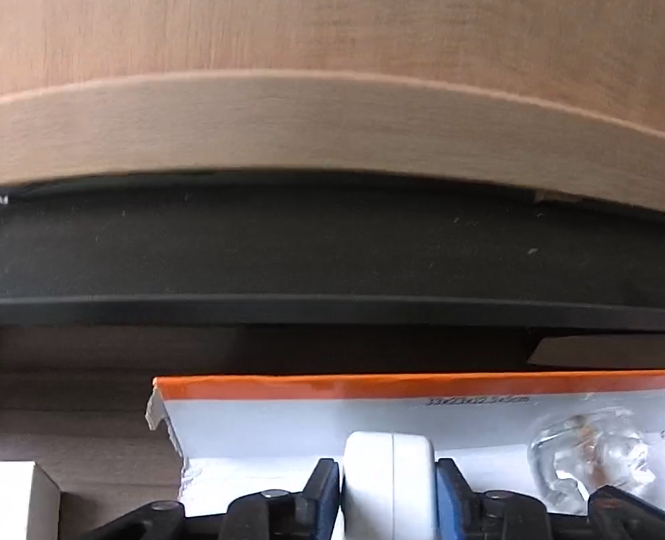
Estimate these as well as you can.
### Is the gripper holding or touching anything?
It appears to be holding a white object with rounded corners between its fingers.

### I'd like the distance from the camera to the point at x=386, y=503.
I'd say 4.9 in.

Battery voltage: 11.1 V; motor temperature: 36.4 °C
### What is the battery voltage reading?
The battery voltage is 11.1 V.

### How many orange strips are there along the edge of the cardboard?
Just one

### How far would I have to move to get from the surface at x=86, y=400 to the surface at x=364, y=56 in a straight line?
Approximately 7.1 in.

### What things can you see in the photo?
Wooden surface, dark bar, cardboard box, clear object, white objects, gripper

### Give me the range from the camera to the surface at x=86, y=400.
Somewhere near 7.8 in.

